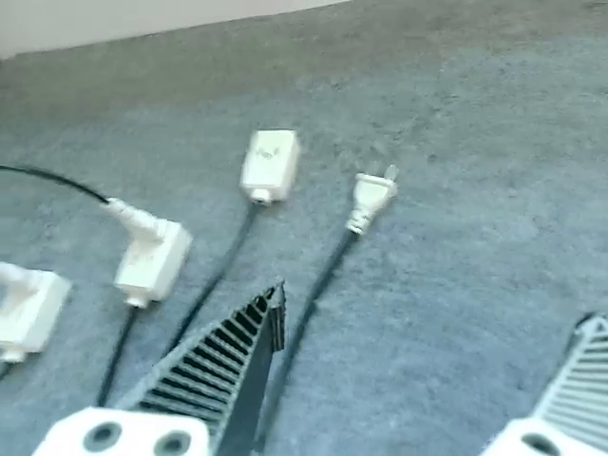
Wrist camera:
Suppose the free socket gets towed away from the loose plug. Which side of the free socket is at the front, right or left?
=> left
In a mirrored copy of this image, which would be further right, the free socket or the loose plug?
=> the free socket
